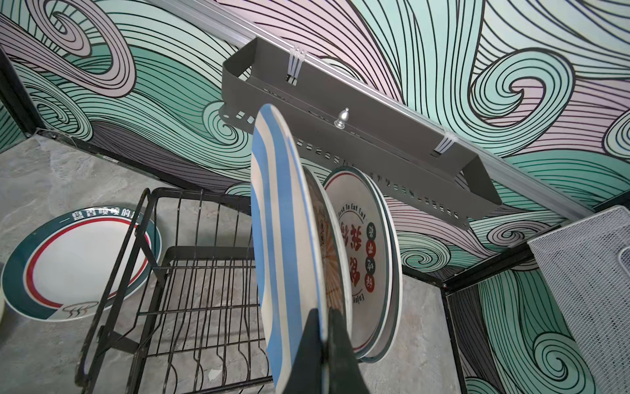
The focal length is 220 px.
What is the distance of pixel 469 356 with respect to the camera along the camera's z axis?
0.597 m

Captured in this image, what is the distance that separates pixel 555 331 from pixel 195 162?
0.876m

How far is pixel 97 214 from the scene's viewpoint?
17.41 inches

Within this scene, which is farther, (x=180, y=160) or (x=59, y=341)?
(x=180, y=160)

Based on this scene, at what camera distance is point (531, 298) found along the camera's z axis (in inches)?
20.46

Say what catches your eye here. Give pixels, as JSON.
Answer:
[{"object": "blue-and-cream striped plate", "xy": [283, 239]}, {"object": "orange-sunburst plate", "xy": [332, 259]}, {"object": "black perforated shelf", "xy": [358, 136]}]

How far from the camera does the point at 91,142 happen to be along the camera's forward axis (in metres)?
0.536

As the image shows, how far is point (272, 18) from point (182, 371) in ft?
1.767

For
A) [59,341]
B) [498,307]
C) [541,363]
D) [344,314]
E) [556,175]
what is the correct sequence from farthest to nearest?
[498,307]
[541,363]
[556,175]
[59,341]
[344,314]

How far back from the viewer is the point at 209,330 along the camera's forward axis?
41.3 cm

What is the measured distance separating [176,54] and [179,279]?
38.7 centimetres

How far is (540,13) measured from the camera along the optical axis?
276 mm

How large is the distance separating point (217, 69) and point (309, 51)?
0.548 feet

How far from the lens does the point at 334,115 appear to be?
367mm

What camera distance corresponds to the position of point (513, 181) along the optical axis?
408 mm

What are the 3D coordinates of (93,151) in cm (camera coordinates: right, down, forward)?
(-53.7, -9.6, 51.9)

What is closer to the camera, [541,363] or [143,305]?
[143,305]

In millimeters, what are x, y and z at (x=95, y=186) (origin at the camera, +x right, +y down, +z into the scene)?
(-487, -16, 476)
